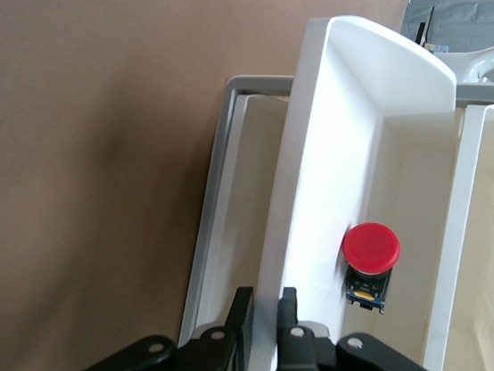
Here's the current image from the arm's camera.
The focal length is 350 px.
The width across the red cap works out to 3.8 centimetres.
